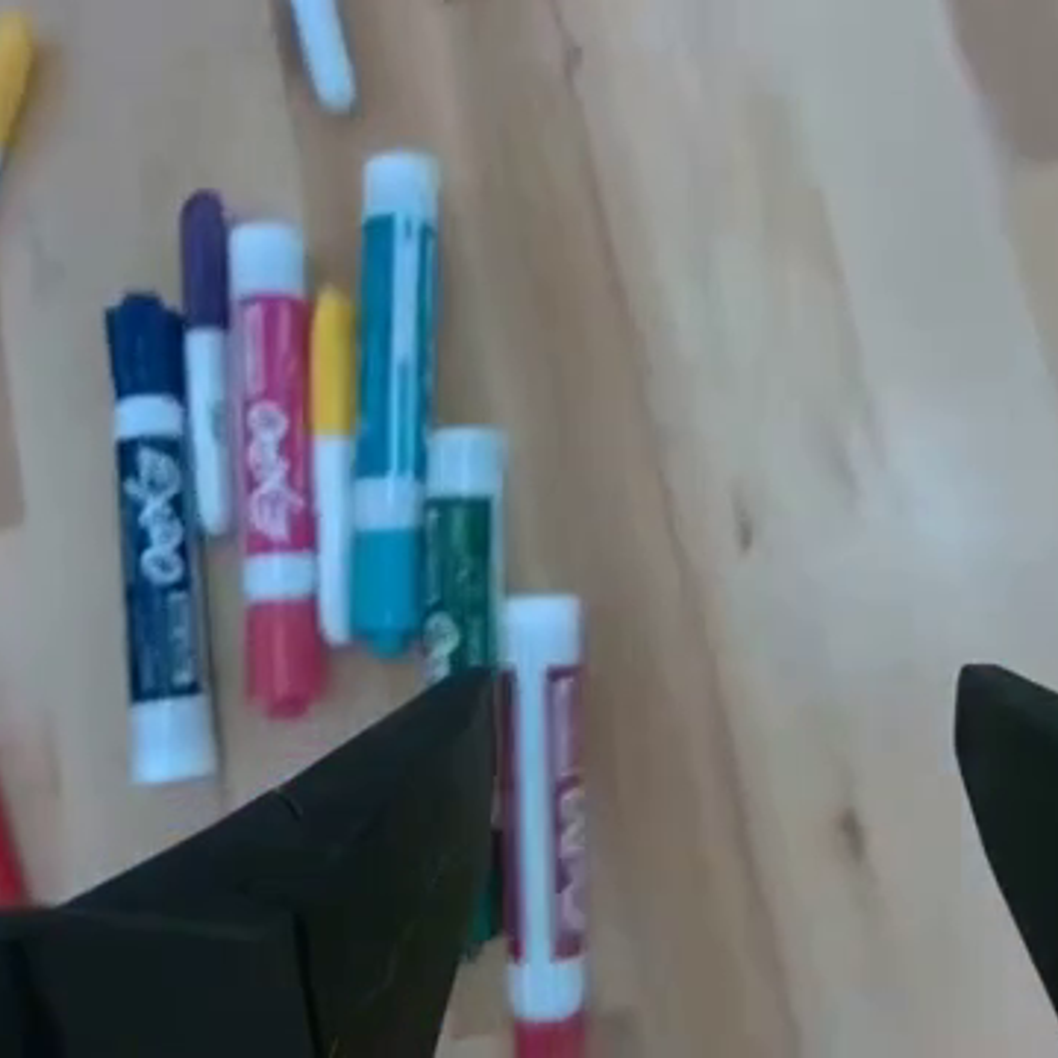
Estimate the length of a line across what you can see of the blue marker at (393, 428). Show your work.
True size ≈ 12.2 cm
Endpoints: (385, 656), (403, 154)
Size in pixels = √((403 - 385)² + (656 - 154)²) = 502 px
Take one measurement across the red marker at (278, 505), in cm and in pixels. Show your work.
True size ≈ 12.0 cm
Endpoints: (266, 223), (288, 717)
Size in pixels = √((288 - 266)² + (717 - 223)²) = 494 px
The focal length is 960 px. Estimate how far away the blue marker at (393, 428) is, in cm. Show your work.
Depth = focal length × true size / size in pixels = 960 × 12.2 / 502 = 23.3 cm
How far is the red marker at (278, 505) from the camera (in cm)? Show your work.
Depth = focal length × true size / size in pixels = 960 × 12.0 / 494 = 23.3 cm
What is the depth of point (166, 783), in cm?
23.6
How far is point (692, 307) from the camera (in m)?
0.240
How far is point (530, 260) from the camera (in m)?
0.245
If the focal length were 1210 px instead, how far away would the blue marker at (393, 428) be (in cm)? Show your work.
Depth = focal length × true size / size in pixels = 1210 × 12.2 / 502 = 29.4 cm
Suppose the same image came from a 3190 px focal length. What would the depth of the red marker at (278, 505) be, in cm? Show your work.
Depth = focal length × true size / size in pixels = 3190 × 12.0 / 494 = 77.5 cm
